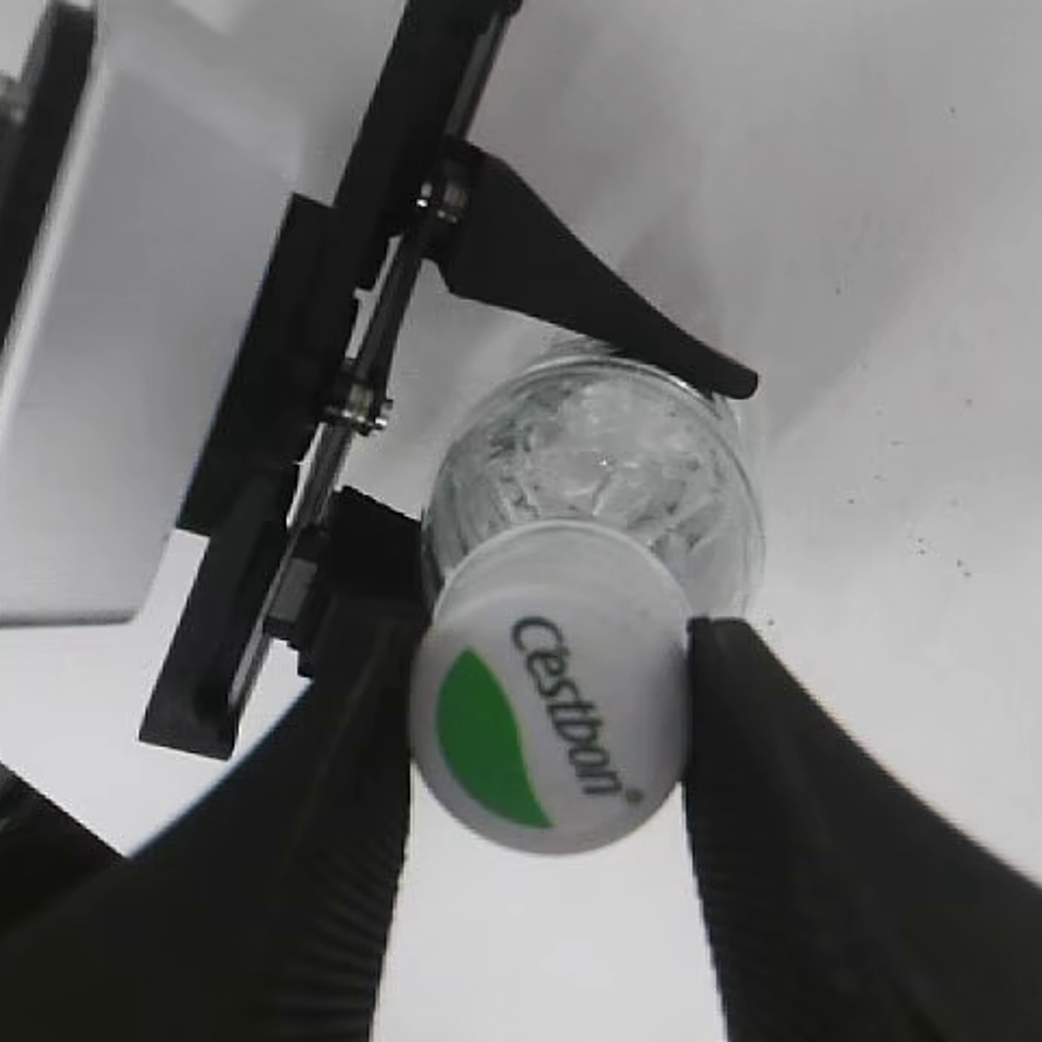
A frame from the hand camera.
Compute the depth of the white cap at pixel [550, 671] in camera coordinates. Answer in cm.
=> 11.3 cm
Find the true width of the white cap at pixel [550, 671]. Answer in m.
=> 0.029 m
